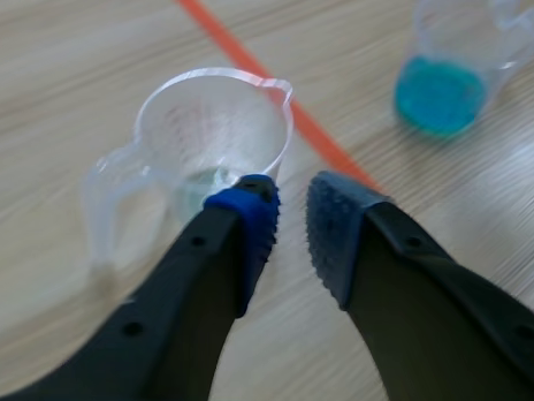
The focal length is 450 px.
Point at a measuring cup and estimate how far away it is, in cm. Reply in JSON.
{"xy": [474, 39], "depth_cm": 38.8}
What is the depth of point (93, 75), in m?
0.408
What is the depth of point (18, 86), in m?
0.395
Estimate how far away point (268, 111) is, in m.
0.294
